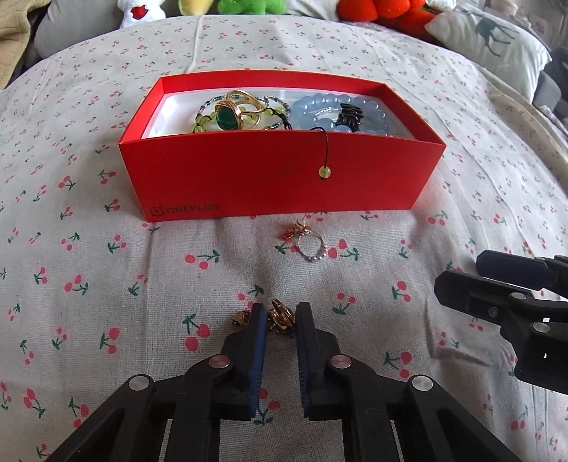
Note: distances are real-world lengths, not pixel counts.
point-to-point distance the spot at pixel (x=229, y=453)–the spot at pixel (x=298, y=273): 9.5 cm.
farther from viewpoint the spot at pixel (x=229, y=453) vs the spot at pixel (x=128, y=248): The spot at pixel (x=128, y=248).
camera depth of the spot at pixel (x=298, y=273): 13.6 cm.
the spot at pixel (x=435, y=124) camera distance: 25.2 cm.
further back: the spot at pixel (x=366, y=112) or the spot at pixel (x=200, y=33): The spot at pixel (x=200, y=33).
the spot at pixel (x=300, y=320) distance from lens: 10.3 cm.
point-to-point distance the spot at pixel (x=366, y=112)–the spot at pixel (x=300, y=320): 15.2 cm.
